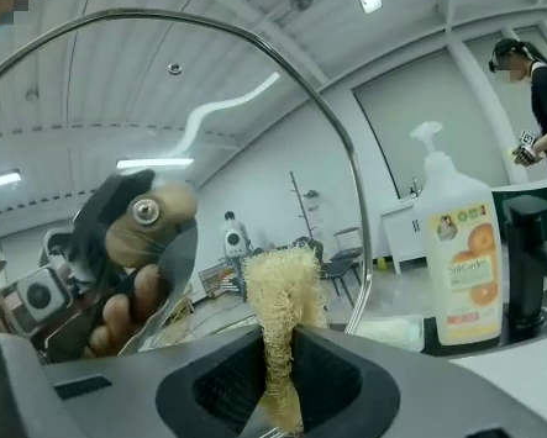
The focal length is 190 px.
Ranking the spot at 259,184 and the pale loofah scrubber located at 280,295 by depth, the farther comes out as the spot at 259,184.
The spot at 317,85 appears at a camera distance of 2.44m.
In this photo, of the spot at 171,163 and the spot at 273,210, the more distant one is the spot at 273,210.
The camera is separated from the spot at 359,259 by 2.00m.
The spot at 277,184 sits 3.32m from the camera.
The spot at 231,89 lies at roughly 2.22m from the camera.
